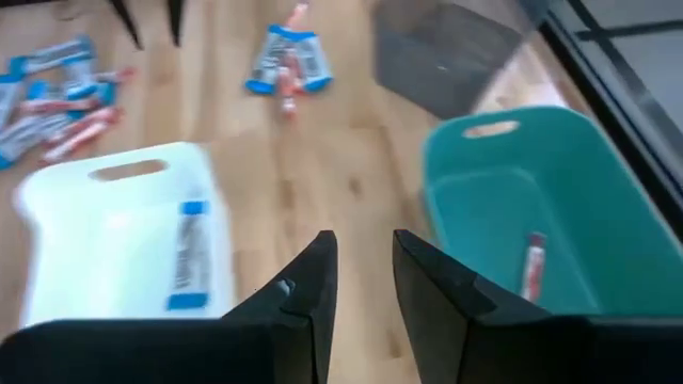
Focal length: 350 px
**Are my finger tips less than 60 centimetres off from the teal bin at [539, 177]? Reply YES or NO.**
YES

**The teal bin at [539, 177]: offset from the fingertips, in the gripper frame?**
17.9 centimetres right, then 5.0 centimetres down, then 21.6 centimetres forward

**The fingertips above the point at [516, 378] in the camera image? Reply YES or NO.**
YES

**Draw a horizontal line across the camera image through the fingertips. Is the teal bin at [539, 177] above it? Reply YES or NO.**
YES

